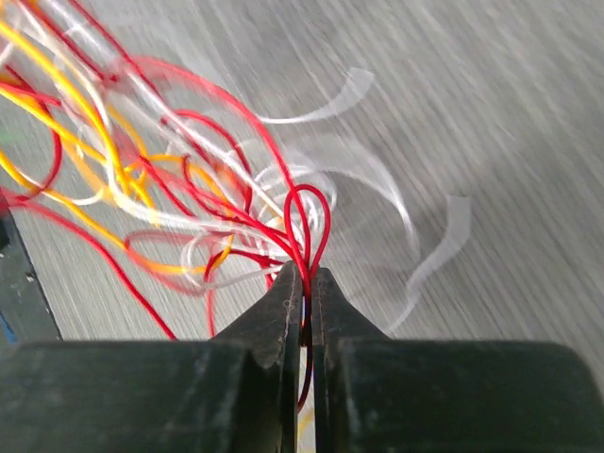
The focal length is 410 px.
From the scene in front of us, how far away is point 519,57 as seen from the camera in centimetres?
14.1

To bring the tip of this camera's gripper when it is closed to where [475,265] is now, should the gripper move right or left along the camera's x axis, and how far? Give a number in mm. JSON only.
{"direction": "right", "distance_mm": 65}

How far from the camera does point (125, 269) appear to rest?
258mm

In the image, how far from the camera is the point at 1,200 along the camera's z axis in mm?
319

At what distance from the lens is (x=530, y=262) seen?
146 mm

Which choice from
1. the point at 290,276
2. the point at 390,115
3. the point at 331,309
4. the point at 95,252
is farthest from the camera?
the point at 95,252

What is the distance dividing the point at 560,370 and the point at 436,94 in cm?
14.2

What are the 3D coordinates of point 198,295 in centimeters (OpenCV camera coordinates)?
(-5.7, 3.9, 22.9)

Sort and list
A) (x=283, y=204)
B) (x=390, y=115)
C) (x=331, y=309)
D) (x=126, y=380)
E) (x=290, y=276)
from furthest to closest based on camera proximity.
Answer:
(x=283, y=204), (x=390, y=115), (x=290, y=276), (x=331, y=309), (x=126, y=380)

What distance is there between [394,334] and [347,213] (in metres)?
0.06

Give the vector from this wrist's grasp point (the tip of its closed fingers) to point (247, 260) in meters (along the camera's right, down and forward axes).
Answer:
(-0.029, 0.000, 0.059)

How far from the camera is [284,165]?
0.629 ft

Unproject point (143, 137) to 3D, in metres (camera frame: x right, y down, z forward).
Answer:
(-0.089, -0.050, 0.232)

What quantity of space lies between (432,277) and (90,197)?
0.22 m

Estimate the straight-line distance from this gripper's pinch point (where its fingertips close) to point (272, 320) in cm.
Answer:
5.8

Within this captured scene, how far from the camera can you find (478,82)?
0.15 meters

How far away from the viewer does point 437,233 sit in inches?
6.37

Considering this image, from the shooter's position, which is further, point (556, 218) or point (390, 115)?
point (390, 115)

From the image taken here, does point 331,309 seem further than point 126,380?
Yes

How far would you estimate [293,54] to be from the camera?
184mm

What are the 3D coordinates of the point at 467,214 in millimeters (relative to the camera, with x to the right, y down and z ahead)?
(64, -5, 155)

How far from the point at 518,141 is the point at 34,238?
0.32 meters

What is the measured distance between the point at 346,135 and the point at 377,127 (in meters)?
0.01

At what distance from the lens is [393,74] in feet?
0.54

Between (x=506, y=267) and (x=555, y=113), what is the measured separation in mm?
57

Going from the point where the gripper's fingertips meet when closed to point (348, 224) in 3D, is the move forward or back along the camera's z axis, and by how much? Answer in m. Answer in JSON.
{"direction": "forward", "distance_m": 0.031}

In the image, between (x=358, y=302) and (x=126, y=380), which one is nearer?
(x=126, y=380)
